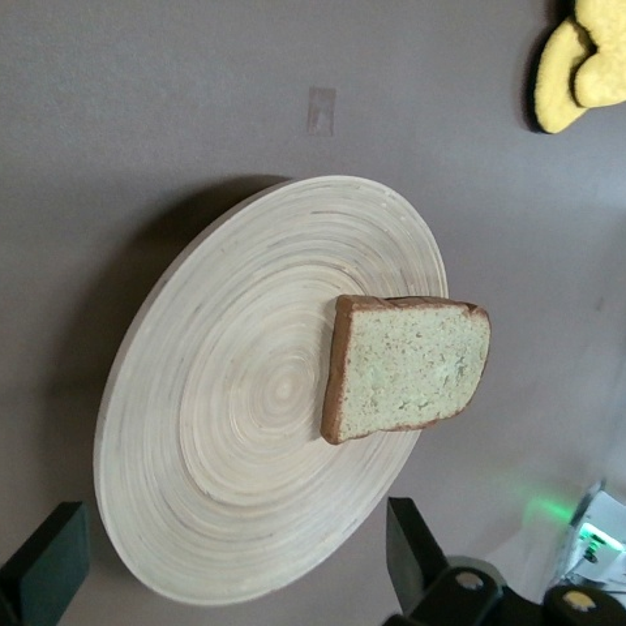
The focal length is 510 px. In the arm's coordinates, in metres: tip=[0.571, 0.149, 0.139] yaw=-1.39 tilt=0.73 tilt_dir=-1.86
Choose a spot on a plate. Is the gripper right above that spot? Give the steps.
Plate: at (241, 417)
Where the gripper would land: (110, 385)
Error right in the image ~ 0.095 m
Error up in the image ~ -0.074 m
Image right, in the arm's axes = (cos(yaw), sin(yaw)) = (cos(-1.39), sin(-1.39)) = (0.180, -0.984)
Image up, in the arm's axes = (-sin(yaw), cos(yaw)) = (0.984, 0.180)
Move = error right * image right + error up * image up = 0.095 * (0.180, -0.984) + (-0.074) * (0.984, 0.180) = (-0.056, -0.107) m
New position = tip + move = (0.571, 0.149) + (-0.056, -0.107) = (0.515, 0.042) m
Length of the move = sqrt((-0.056)**2 + (-0.107)**2) = 0.121 m
Lined up (within 0.02 m)? 0.121 >= 0.02, so no
